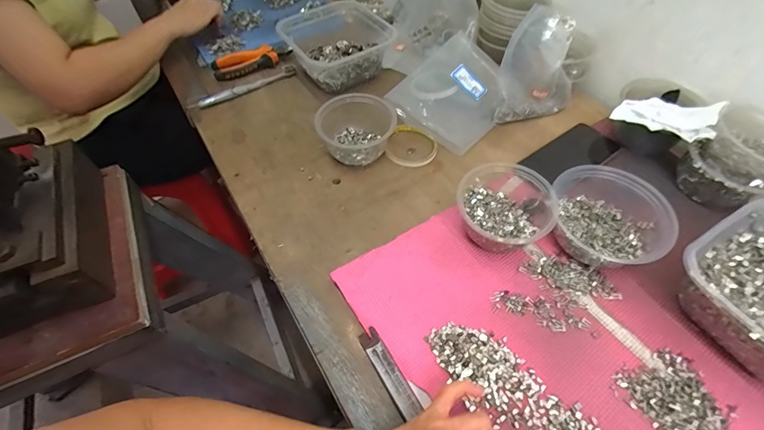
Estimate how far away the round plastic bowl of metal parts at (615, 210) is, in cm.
45.8
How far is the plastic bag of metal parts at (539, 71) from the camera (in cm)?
58.7
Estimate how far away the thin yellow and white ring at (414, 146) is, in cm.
58.9
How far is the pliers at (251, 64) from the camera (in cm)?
71.3
